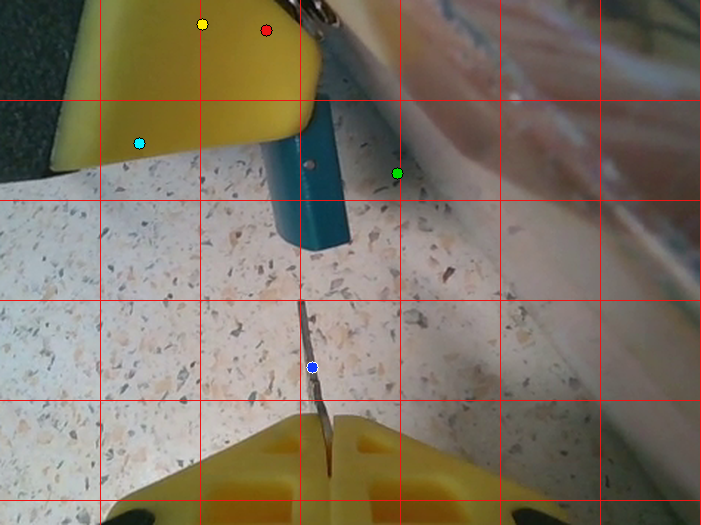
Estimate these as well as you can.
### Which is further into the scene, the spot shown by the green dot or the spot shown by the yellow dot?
spot shown by the green dot

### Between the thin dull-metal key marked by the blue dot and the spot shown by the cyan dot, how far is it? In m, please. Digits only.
0.076

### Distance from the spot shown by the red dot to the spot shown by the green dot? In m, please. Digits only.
0.069

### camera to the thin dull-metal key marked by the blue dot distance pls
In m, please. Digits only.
0.130

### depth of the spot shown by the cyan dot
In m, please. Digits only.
0.066

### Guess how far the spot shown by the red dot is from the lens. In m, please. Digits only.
0.076

